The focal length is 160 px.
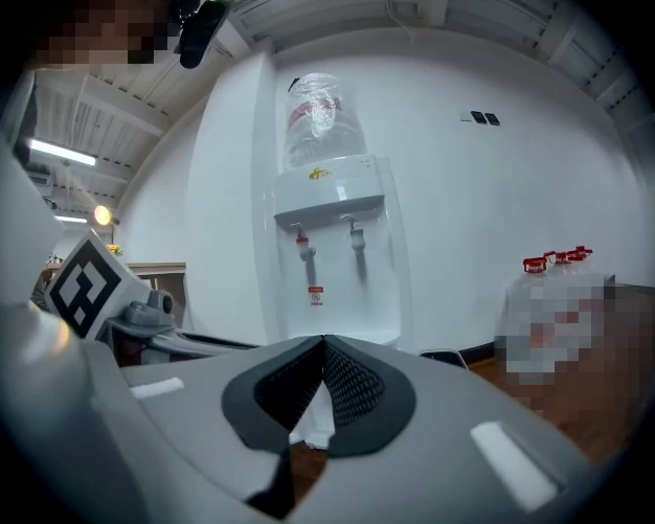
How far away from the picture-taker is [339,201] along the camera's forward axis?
0.301 meters

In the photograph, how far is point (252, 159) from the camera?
0.607m

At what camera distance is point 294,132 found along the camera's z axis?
386mm

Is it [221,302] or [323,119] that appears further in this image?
[221,302]

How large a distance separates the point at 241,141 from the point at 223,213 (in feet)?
1.273

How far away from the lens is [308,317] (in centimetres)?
35.1

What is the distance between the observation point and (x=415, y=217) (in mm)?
615

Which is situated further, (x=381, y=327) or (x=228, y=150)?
(x=228, y=150)

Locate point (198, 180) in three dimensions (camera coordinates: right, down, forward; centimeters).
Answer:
(-73.6, -46.1, 68.7)

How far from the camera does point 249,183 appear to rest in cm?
59.5

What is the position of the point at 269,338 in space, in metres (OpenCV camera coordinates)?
(-0.228, 0.302, 0.568)

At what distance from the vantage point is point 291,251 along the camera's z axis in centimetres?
35.4

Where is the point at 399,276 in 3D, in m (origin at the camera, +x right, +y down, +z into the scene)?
(0.137, 0.028, 0.285)

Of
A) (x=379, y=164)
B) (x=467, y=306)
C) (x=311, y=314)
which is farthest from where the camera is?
(x=467, y=306)

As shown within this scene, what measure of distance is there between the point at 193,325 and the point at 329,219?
94.2cm

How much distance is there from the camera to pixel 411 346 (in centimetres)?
28.0

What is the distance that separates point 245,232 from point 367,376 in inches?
25.63

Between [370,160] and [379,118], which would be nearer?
[370,160]

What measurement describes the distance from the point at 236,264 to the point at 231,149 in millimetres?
603

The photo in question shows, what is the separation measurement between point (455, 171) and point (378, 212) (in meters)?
0.664

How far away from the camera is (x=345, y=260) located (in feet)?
1.100

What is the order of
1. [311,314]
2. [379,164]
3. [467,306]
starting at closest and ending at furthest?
[379,164]
[311,314]
[467,306]

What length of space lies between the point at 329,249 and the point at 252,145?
69.0cm
